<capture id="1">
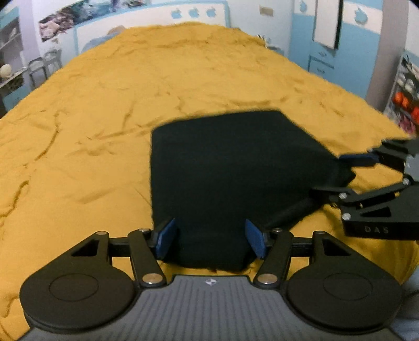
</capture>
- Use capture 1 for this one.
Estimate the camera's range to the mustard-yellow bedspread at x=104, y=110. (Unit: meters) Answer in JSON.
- {"value_m": 0.438}
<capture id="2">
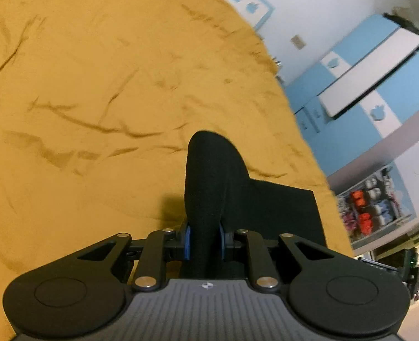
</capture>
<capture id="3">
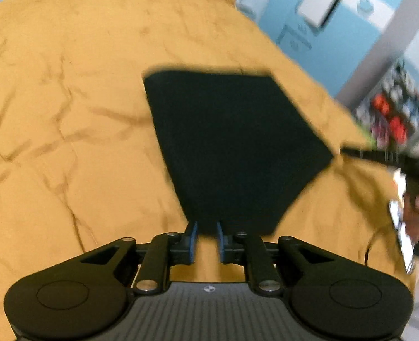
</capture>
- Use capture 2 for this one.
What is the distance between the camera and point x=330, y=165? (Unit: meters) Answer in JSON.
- {"value_m": 1.461}
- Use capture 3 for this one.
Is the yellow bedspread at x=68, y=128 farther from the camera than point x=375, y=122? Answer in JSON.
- {"value": false}
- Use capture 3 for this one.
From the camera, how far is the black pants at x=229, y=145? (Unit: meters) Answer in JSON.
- {"value_m": 0.225}
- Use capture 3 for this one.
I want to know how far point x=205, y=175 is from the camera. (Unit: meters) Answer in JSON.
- {"value_m": 0.195}
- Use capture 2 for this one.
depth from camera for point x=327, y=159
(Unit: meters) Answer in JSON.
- {"value_m": 1.500}
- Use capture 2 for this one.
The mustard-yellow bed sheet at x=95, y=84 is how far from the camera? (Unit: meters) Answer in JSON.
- {"value_m": 0.240}
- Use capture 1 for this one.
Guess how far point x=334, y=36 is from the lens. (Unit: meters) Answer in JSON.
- {"value_m": 1.101}
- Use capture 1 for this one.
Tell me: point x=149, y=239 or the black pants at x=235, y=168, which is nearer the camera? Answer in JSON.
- {"value": "point x=149, y=239"}
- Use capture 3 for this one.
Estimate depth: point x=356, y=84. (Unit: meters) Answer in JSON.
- {"value_m": 1.098}
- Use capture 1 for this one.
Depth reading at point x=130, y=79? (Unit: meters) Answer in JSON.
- {"value_m": 0.630}
